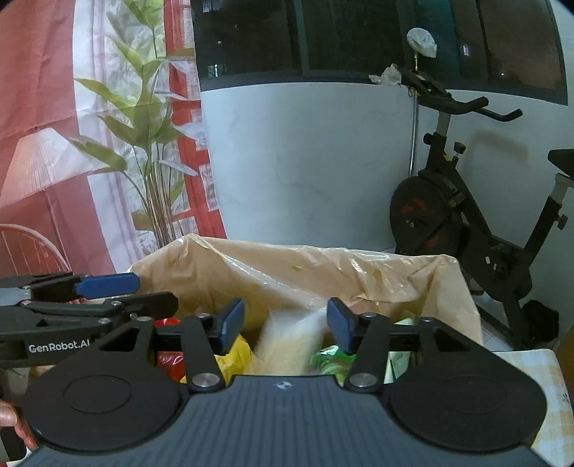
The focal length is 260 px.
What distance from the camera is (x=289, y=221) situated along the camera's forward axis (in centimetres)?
125.9

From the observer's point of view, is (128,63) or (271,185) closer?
(128,63)

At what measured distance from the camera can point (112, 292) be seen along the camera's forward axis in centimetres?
18.9

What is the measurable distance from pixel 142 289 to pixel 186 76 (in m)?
0.64

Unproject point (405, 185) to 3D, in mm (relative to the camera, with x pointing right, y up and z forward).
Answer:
(601, 257, 1208)

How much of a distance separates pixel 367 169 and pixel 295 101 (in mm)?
511

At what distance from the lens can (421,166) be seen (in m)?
1.35

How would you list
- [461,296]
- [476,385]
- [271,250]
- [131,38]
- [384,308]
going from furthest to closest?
[131,38], [271,250], [384,308], [461,296], [476,385]

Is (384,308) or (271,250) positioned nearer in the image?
(384,308)

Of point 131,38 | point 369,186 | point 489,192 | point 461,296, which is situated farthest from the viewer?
point 369,186

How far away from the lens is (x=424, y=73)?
117.7cm

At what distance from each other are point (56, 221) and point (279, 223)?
958mm

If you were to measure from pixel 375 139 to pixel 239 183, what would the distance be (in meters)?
0.73

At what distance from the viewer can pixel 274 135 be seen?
108.3 cm

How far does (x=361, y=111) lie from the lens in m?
1.18

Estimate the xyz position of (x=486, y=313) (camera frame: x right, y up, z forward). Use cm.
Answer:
(92.7, -34.8, 93.3)

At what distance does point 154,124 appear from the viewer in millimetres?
575

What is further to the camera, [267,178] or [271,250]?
[267,178]

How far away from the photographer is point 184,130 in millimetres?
661

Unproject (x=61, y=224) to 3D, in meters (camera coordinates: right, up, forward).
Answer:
(-0.459, 0.026, 0.411)

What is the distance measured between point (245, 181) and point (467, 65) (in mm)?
1343

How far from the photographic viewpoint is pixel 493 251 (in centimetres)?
71.6

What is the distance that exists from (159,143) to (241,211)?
22.77 inches
